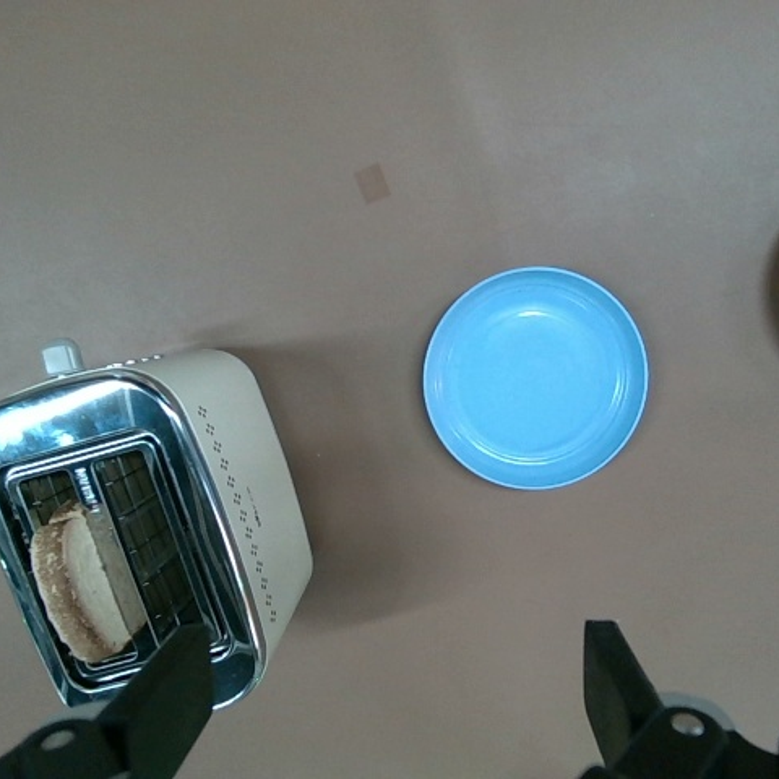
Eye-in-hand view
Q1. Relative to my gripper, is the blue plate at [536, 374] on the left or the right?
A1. right

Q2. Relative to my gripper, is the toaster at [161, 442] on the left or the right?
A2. left

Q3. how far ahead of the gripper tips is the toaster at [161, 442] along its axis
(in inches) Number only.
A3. 9.5

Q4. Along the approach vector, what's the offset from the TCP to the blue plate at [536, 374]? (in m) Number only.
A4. 0.410

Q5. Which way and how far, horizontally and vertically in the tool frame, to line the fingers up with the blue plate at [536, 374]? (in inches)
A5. right by 3.7; up by 1.8

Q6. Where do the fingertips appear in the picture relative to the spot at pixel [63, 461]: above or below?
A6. below

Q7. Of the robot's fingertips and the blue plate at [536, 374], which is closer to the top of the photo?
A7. the blue plate at [536, 374]

